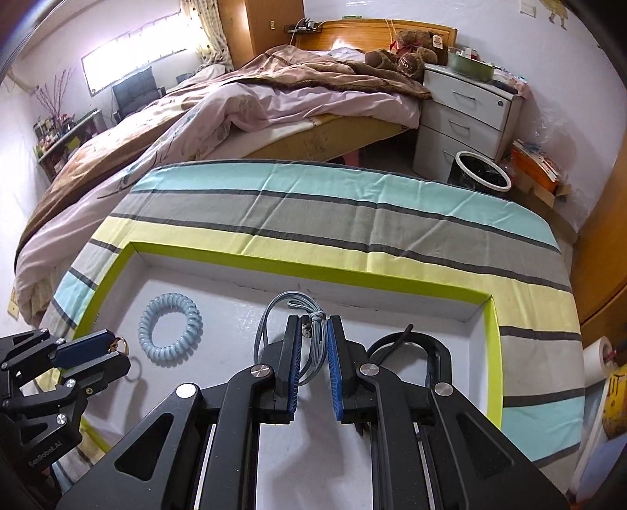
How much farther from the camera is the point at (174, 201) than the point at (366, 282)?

Roughly 11.6 centimeters

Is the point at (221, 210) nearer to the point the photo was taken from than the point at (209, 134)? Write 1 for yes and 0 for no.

1

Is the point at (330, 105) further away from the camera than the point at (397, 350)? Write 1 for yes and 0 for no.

1

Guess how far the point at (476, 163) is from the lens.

Roughly 73.6 centimeters

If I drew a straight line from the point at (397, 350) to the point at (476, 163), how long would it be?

Roughly 96.7 centimeters

